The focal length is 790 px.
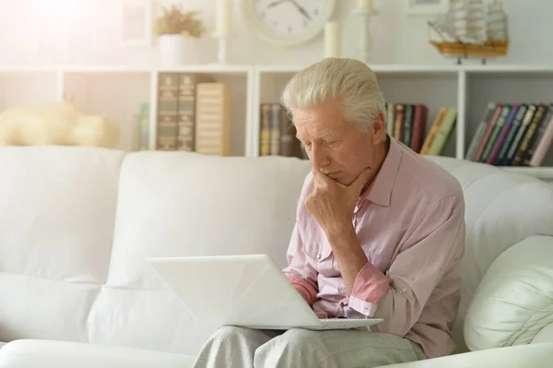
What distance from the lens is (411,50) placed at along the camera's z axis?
9.97ft

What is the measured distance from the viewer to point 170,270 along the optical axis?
1522mm

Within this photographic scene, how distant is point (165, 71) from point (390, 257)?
1591 millimetres

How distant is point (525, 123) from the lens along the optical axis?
2.70 metres

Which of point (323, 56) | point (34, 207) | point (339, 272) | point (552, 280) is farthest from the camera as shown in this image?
point (323, 56)

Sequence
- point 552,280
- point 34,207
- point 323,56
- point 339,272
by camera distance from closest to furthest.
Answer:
point 552,280 → point 339,272 → point 34,207 → point 323,56

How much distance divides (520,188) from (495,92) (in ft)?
3.60

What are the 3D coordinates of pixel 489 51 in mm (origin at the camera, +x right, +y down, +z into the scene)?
(760, -472, 2805)

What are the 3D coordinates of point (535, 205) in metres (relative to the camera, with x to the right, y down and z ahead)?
(0.62, 0.05, 1.88)

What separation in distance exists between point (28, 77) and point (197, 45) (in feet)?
2.83

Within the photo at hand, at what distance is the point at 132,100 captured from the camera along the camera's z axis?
3342mm

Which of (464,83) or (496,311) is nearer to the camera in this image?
(496,311)

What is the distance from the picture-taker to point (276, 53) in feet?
10.4

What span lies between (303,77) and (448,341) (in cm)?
68

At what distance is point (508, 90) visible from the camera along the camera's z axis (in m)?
2.96

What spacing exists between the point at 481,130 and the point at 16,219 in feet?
5.22

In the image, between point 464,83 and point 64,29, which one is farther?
point 64,29

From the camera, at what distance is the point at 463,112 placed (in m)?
2.76

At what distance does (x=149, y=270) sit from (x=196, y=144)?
843 mm

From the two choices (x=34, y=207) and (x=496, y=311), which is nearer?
(x=496, y=311)

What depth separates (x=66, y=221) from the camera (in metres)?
2.41

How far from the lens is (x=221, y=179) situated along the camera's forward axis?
2.29 metres

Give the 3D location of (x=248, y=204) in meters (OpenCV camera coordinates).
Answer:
(-0.08, 0.06, 2.23)
